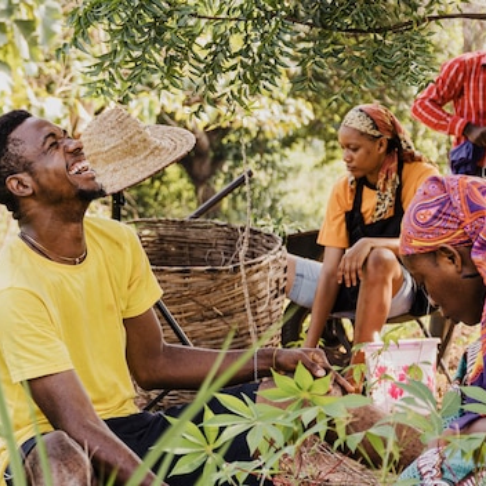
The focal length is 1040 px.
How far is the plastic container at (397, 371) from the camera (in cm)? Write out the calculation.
Edges: (366, 374), (436, 374)
True size ≈ 21.8 cm
Size in the image = 436 − 366 = 70 px
Depth = focal length × true size ÷ size in the image = 1040 × 21.8 ÷ 70 = 323.9 cm
